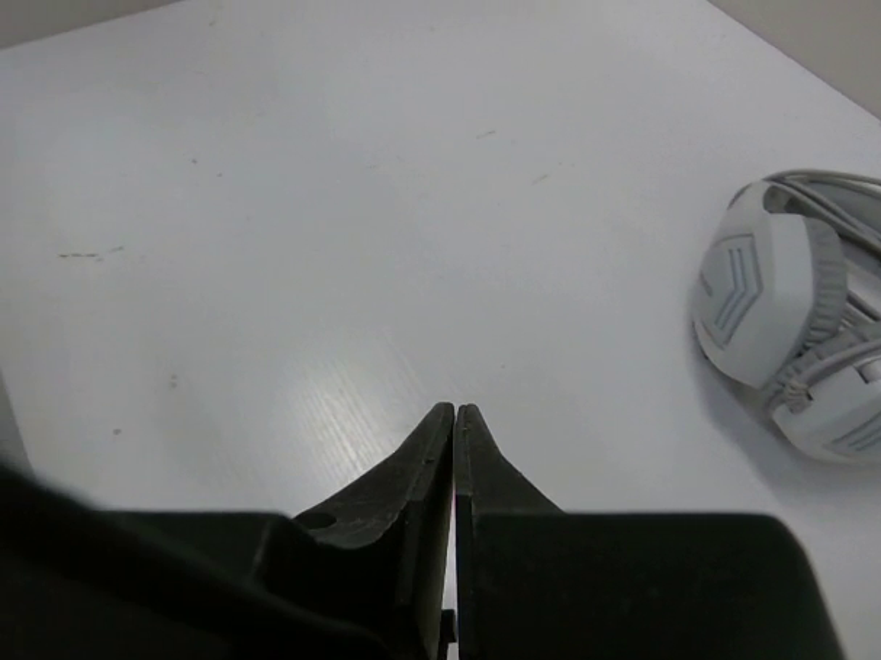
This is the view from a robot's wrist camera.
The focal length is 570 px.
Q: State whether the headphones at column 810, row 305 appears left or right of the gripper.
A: right
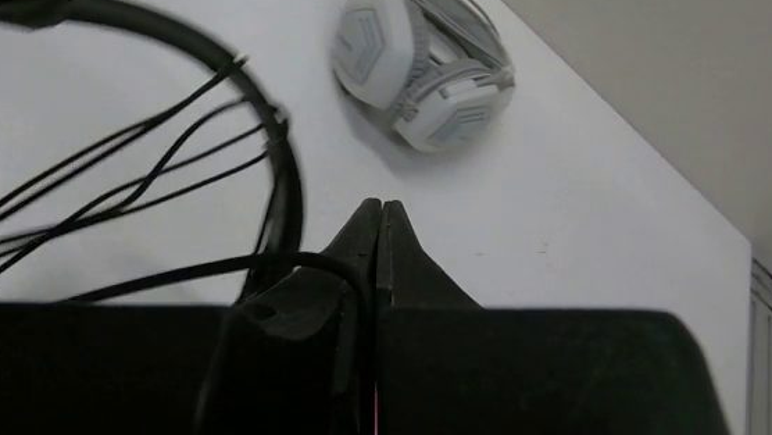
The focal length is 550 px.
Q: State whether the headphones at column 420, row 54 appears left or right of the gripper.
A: right
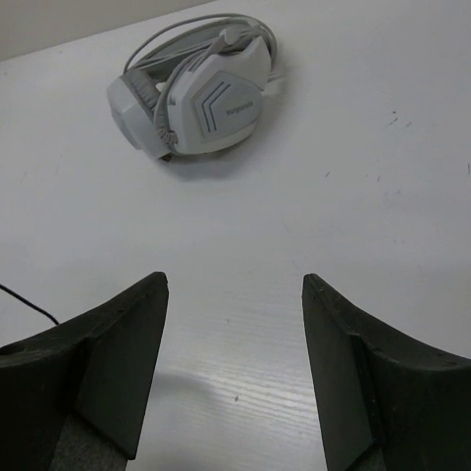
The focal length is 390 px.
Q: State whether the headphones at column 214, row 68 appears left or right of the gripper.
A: left
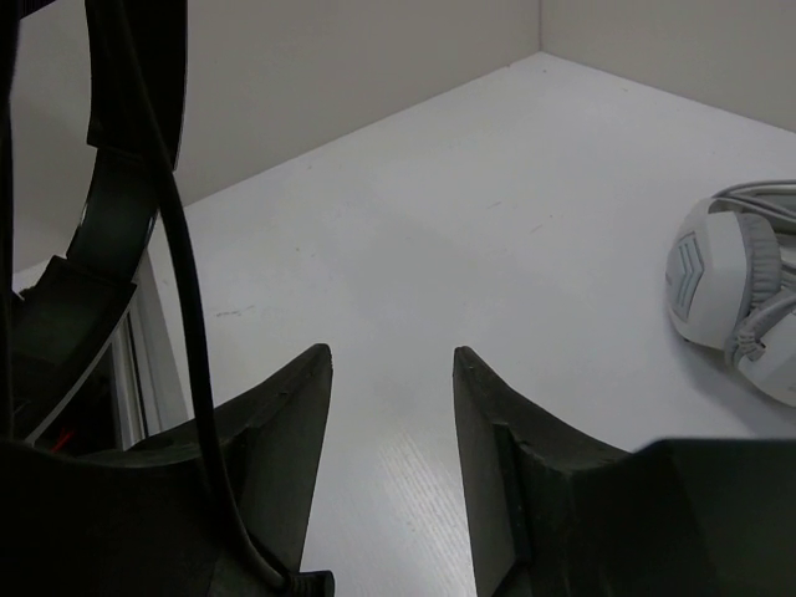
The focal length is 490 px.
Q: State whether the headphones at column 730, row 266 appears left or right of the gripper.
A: right
